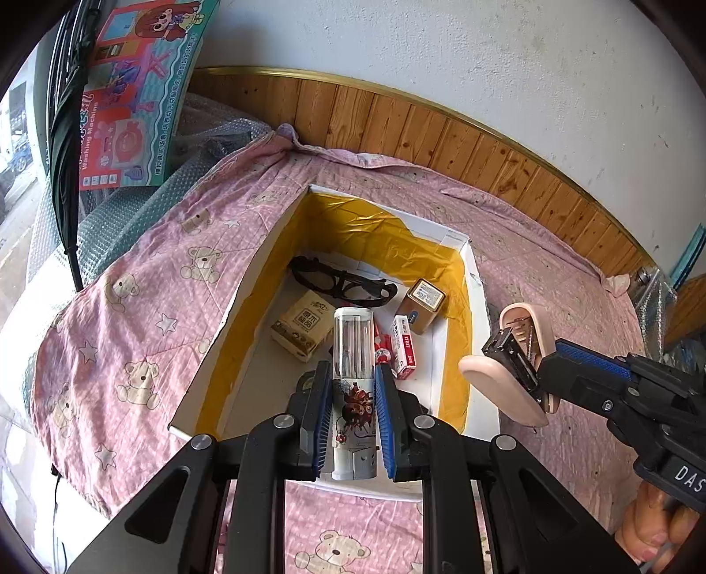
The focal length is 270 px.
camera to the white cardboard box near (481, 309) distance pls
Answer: 0.252 meters
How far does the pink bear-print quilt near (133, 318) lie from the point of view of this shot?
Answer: 0.258 meters
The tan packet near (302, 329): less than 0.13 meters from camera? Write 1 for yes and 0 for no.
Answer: 0
